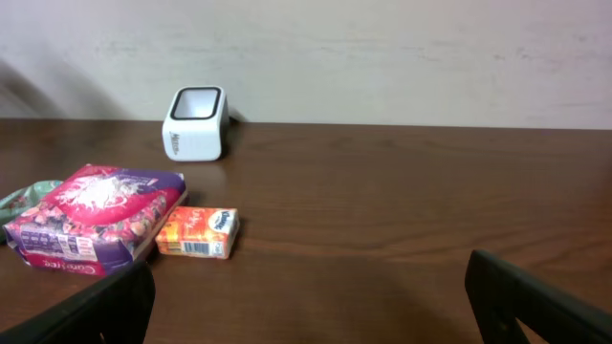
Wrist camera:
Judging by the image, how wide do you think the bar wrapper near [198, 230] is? 50 mm.
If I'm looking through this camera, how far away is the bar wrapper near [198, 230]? 306 mm.
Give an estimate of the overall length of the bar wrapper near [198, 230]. 74 mm.
